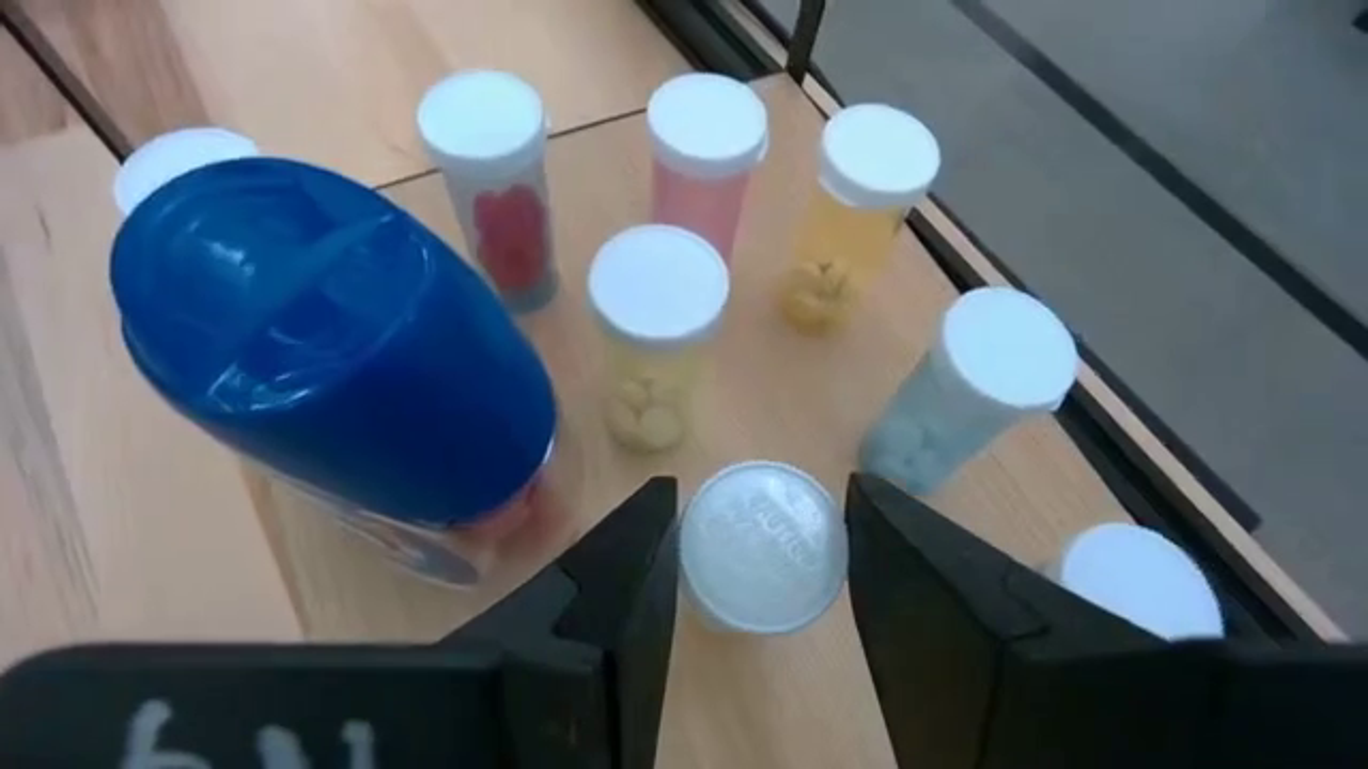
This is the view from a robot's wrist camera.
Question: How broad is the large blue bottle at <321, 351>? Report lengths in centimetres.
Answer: 4.0

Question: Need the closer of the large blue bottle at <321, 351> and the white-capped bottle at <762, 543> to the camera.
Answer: large blue bottle

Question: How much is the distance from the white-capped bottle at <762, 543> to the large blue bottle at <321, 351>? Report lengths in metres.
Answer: 0.068

